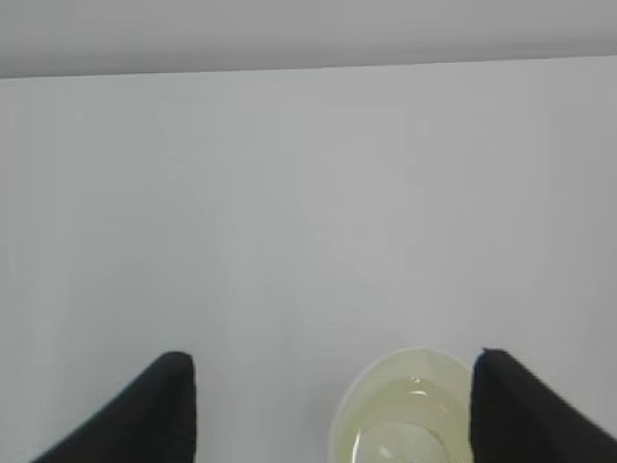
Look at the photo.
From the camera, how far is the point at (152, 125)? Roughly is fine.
Close to 45 cm.
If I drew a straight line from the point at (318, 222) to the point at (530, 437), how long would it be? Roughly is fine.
32 cm or so.
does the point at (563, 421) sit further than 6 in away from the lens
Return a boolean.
False
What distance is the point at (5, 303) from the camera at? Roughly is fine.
I'd estimate 37 cm.
